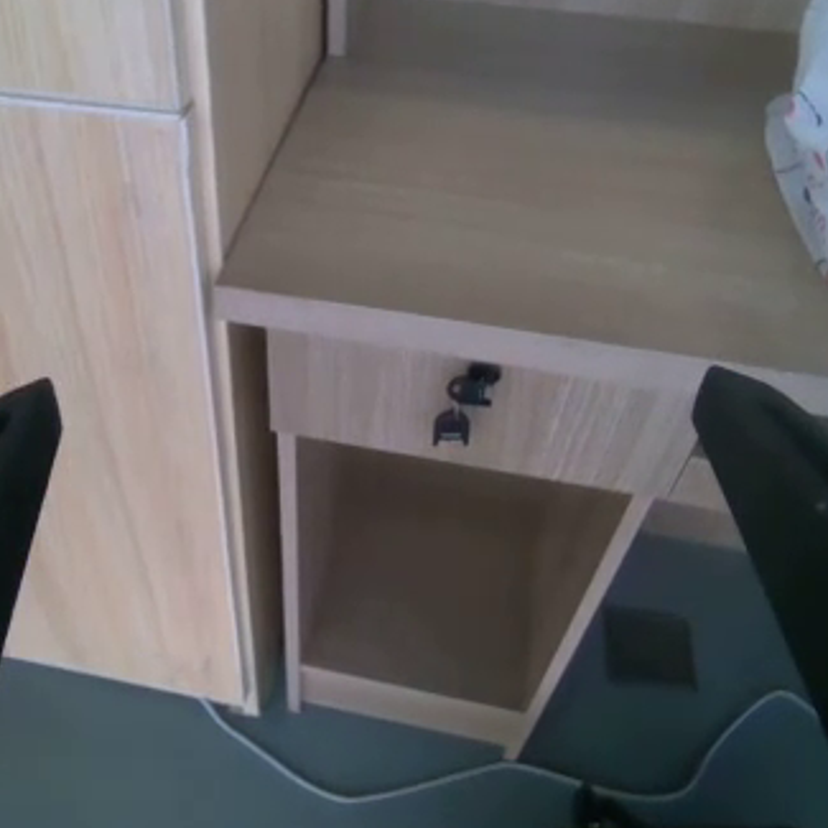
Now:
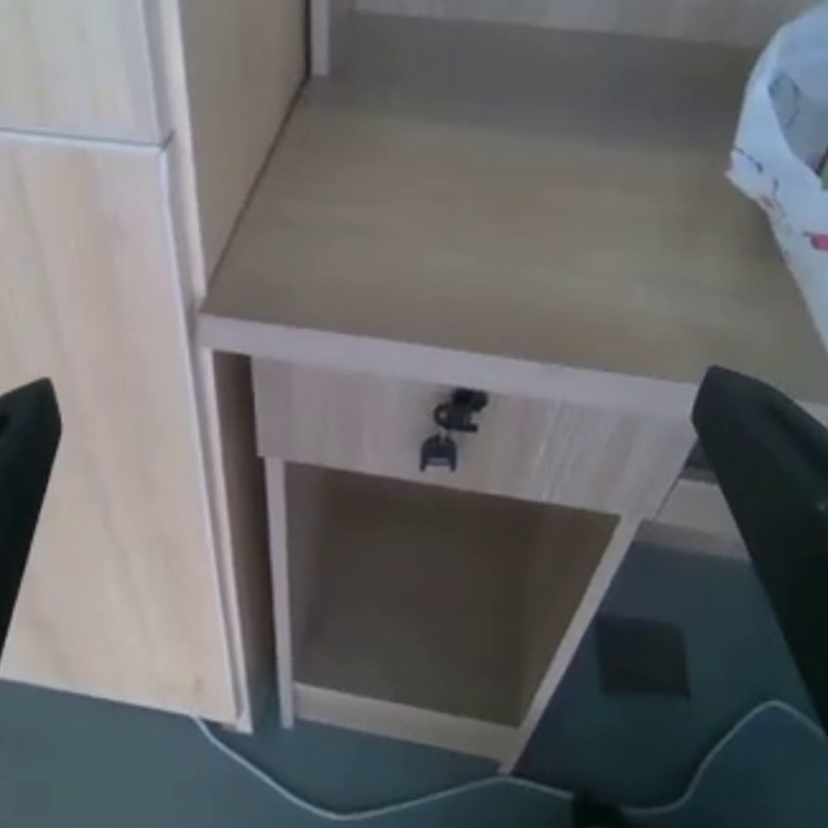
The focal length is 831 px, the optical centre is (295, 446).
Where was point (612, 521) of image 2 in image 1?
[624, 499]
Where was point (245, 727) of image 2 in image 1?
[252, 709]
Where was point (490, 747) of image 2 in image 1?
[495, 733]
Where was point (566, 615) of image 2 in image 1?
[576, 597]
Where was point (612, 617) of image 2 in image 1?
[619, 607]
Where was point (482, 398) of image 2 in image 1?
[496, 373]
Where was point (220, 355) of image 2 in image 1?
[235, 327]
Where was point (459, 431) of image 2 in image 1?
[473, 406]
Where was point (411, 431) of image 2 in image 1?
[424, 406]
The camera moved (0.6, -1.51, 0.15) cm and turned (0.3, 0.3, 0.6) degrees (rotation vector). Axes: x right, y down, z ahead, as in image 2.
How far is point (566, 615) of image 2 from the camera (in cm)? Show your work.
Same point in image 1: (576, 597)
Lens distortion: small
Corrected for the turn = (576, 597) rotated by (-0.3, -0.3, -0.6) degrees = (573, 598)
Disparity in y = 598 - 615 = -17 px
Pixels from centre = 598 - 446 = 152 px
Depth = (focal length * move down - pixels from centre * move ahead) / disparity = (831 * (-1.51) - 152 * 0.15) / (-17) = (-1254.81 - 22.8) / (-17) = -1277.61 / (-17) = 75.2 cm
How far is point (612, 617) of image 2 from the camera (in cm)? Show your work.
Same point in image 1: (619, 607)
Lens distortion: small
Corrected for the turn = (619, 607) rotated by (-0.3, -0.3, -0.6) degrees = (616, 608)
Disparity in y = 608 - 617 = -9 px, too small to triangulate
Estimated depth ~ 112.1 cm
